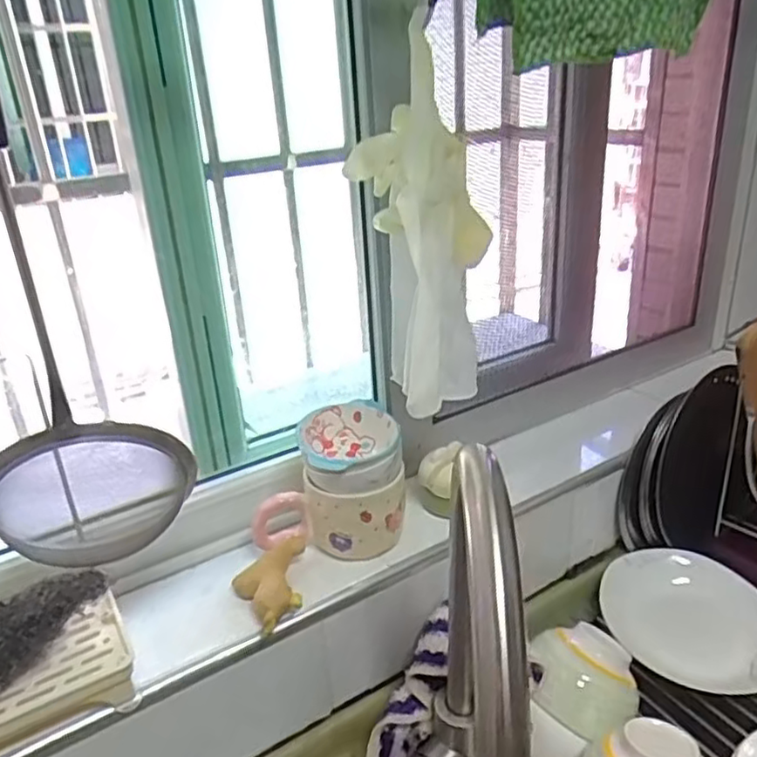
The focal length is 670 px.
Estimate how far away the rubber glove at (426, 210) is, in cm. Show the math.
Edge pixels: (424, 6), (413, 417)
Actual size ~ 31.3 cm
Size in the image = sqrt((424 - 413)**2 + (417 - 6)**2) = 411 px
Depth = focal length * actual size / size in the image = 670 * 31.3 / 411 = 51.0 cm
